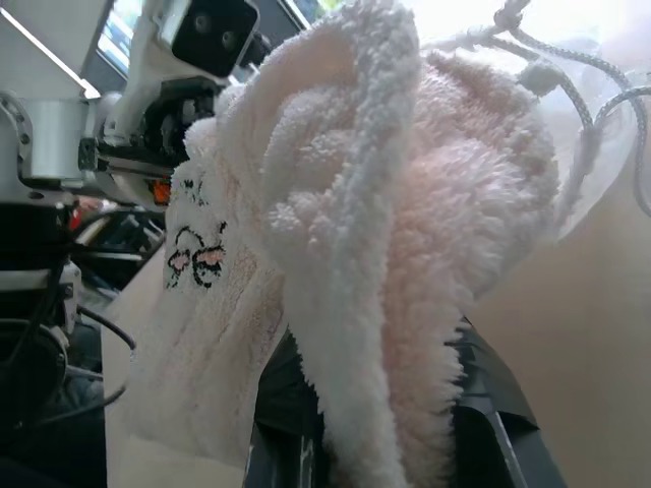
Query: Checking: how far is the surface at column 450, row 238 from my camera right now (centimetres)?
Result: 5.8 cm.
Query: does the camera sit more than 15 cm from the surface at column 415, row 186
Return a boolean.
Result: False
Query: Range to the surface at column 145, row 142 (centimetres)?
Result: 18.8 cm.
Query: Need the farther of the surface at column 457, row 461 and the surface at column 142, row 199 from the camera.
Result: The surface at column 142, row 199.
